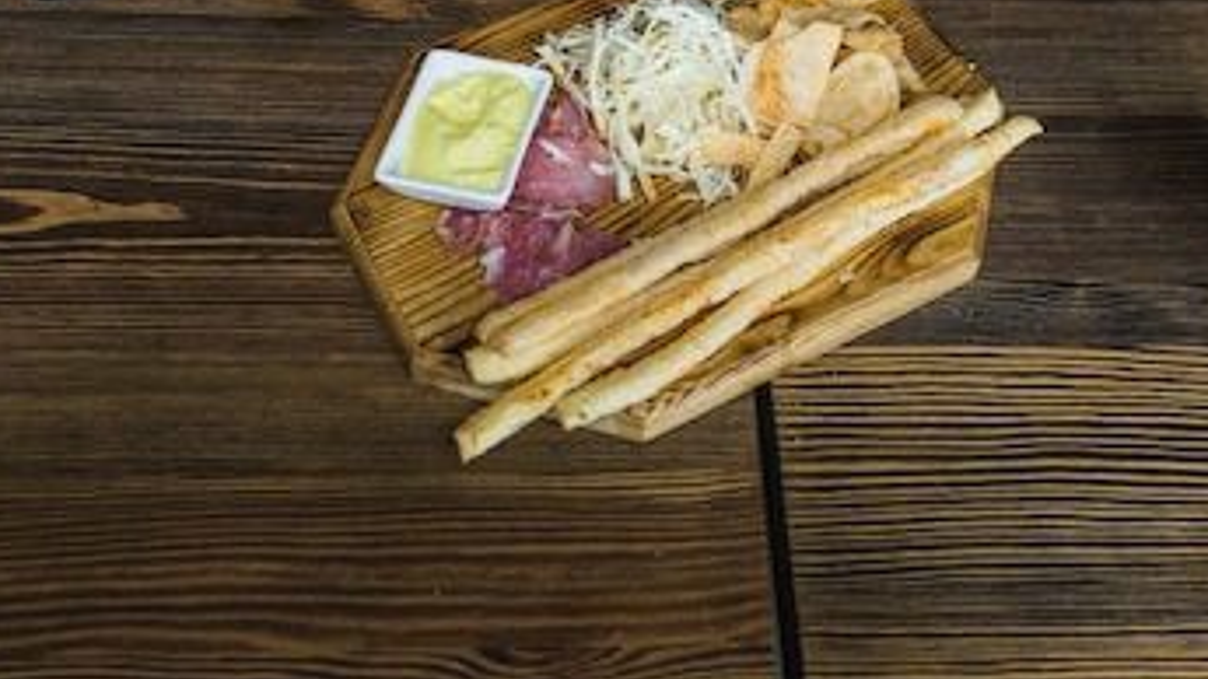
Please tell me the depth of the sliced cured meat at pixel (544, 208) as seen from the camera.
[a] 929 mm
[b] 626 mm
a
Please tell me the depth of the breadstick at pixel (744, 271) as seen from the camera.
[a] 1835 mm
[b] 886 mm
b
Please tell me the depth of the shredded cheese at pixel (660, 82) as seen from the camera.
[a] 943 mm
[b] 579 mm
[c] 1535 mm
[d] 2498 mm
a
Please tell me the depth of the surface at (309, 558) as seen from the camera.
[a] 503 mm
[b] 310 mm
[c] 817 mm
c
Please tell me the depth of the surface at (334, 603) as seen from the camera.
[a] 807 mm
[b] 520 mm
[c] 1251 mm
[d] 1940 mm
a
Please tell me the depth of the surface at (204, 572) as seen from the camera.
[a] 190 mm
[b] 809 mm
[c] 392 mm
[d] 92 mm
b
